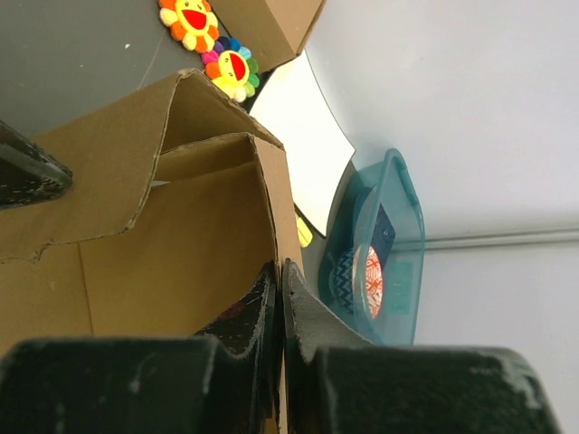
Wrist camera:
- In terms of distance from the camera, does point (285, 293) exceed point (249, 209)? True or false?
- false
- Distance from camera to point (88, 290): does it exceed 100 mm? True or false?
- true
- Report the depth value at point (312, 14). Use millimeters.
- The depth is 477 mm.
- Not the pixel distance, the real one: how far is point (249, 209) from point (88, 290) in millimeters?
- ~137 mm
